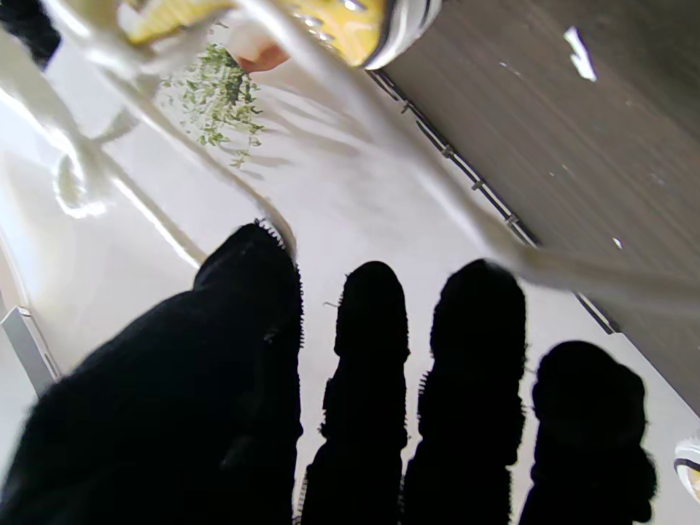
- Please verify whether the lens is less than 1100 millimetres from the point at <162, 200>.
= yes
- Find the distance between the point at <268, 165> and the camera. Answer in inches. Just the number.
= 18.6
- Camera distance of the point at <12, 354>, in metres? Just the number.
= 0.538
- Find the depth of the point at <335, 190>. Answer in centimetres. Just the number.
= 45.1
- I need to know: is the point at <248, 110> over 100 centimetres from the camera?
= no
